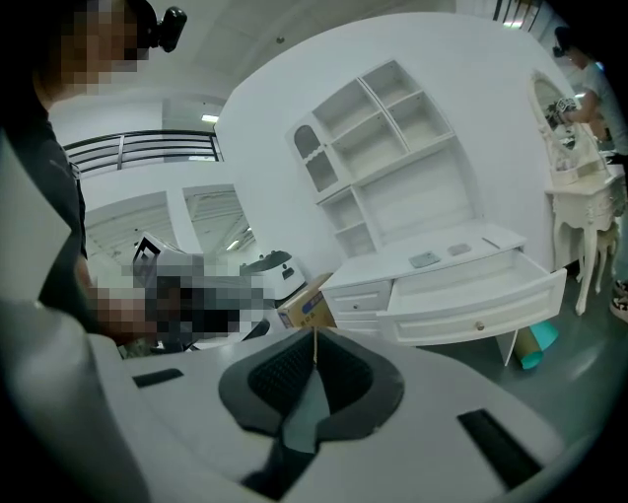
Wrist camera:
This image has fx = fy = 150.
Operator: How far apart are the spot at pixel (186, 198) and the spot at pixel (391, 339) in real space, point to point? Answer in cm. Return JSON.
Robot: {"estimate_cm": 285.1}
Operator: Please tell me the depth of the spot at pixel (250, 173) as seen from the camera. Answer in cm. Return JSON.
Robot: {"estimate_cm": 178.2}
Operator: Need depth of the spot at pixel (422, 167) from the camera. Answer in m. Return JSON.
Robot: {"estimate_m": 0.818}
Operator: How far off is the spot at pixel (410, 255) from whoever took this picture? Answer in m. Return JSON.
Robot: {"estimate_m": 0.694}
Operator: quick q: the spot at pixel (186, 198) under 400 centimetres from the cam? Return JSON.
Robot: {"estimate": true}
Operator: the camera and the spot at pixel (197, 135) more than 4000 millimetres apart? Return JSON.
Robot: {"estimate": false}
